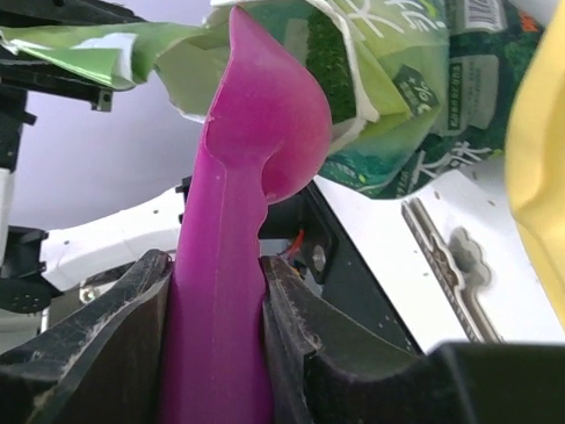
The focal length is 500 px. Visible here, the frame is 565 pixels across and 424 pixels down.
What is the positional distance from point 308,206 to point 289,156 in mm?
460

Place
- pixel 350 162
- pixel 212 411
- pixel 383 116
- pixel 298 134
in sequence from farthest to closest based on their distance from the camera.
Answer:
pixel 350 162 > pixel 383 116 > pixel 298 134 > pixel 212 411

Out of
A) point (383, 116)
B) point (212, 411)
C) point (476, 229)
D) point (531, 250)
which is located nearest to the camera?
point (212, 411)

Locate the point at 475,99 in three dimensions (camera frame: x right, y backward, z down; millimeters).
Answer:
(105, -286, -62)

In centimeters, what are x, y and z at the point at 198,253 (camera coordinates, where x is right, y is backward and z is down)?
(-2.0, -11.7, 1.0)

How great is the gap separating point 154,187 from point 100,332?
85.2cm

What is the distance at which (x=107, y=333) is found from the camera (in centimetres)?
7.1

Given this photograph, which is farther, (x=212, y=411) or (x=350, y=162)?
(x=350, y=162)

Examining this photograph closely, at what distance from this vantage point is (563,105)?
6.57 inches

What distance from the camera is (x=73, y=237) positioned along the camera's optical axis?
59.0 cm

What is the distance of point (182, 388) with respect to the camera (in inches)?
3.74

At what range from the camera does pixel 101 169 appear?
0.85 metres

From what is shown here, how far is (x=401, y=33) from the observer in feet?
0.76

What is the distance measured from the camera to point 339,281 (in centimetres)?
56.1

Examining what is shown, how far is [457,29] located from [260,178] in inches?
8.06

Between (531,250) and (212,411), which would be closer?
(212,411)

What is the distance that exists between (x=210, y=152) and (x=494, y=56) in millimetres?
205

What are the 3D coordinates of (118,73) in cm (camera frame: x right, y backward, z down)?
(-7.4, -21.7, -6.2)

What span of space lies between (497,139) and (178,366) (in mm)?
259

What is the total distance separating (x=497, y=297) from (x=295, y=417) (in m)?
0.30

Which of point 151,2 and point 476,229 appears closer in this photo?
point 476,229

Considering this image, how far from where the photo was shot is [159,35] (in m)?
0.22

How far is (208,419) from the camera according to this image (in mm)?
92
